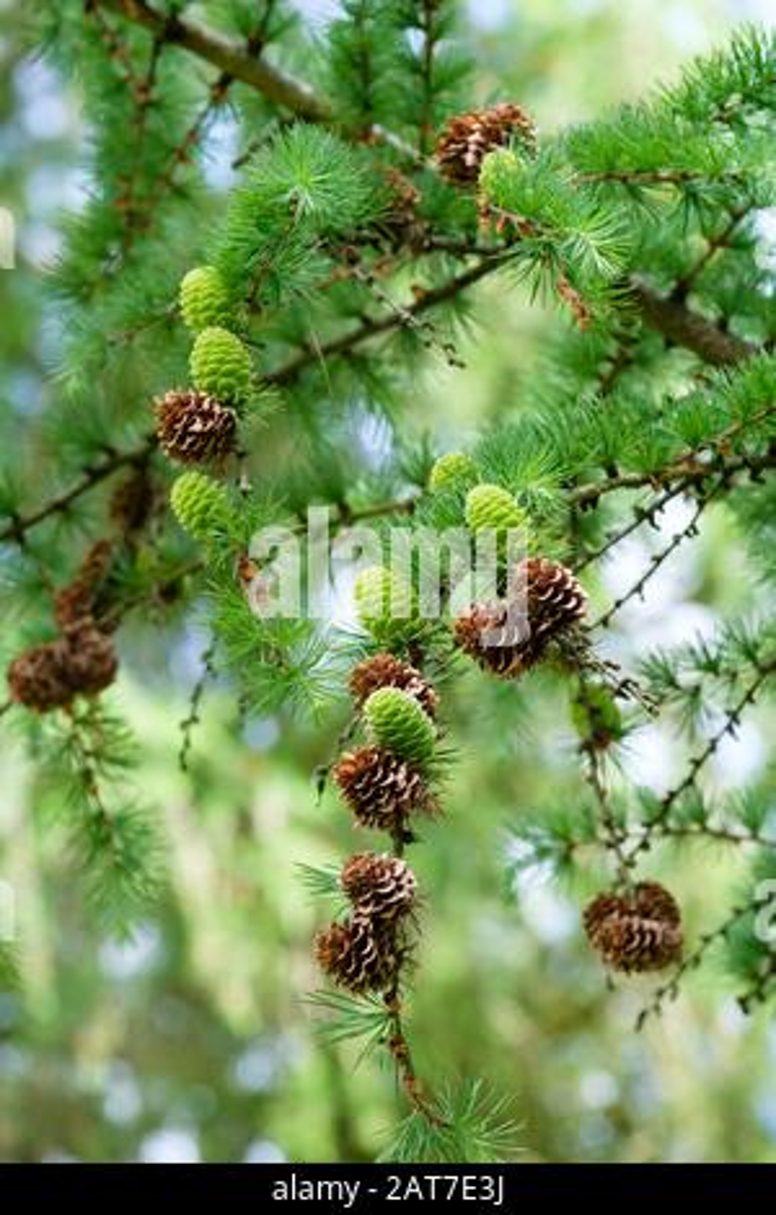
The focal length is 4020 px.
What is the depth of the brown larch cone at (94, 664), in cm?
140.8
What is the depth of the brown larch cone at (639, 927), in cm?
131.9
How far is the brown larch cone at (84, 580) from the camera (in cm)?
144.5
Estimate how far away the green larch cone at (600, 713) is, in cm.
135.7
